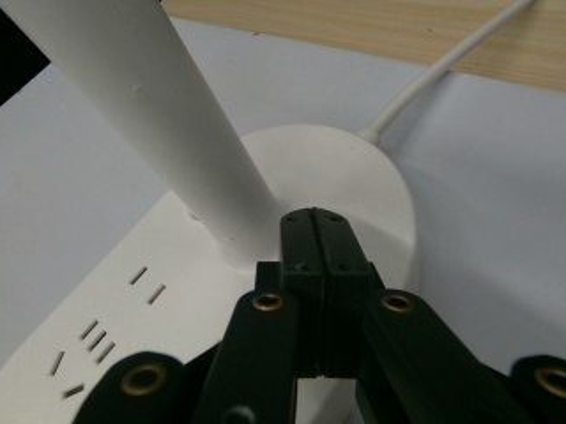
### How far away from the viewer does point <481, 371> sit?
around 2.1 inches

### Determine whether point <312, 39> or point <94, 361> is closer to the camera.
point <94, 361>

### how far away is point <25, 387> from the camera in this shot
around 5.1 inches

### Estimate depth: point <533, 25>.
around 8.2 inches

